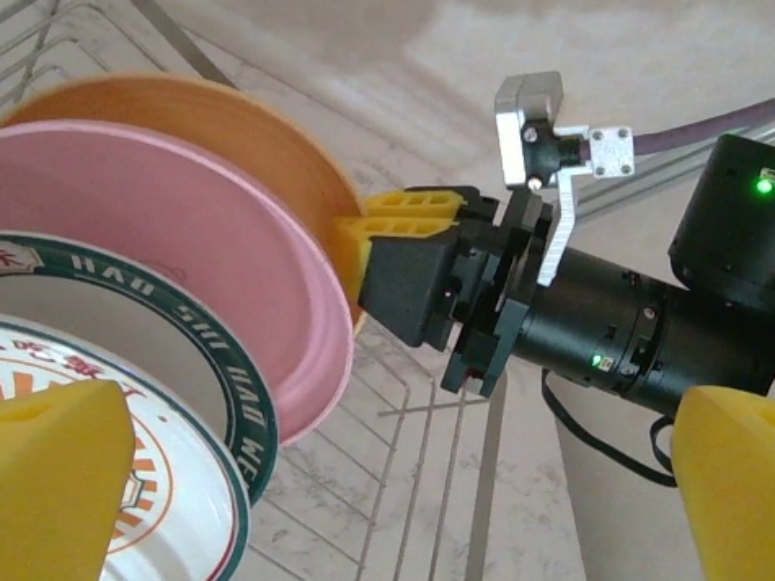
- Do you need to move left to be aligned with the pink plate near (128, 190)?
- Yes.
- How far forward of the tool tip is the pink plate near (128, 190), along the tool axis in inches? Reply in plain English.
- Around 6.4 in forward.
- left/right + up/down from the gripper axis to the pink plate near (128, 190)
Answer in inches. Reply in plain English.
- It's 4.5 in left and 1.8 in down.
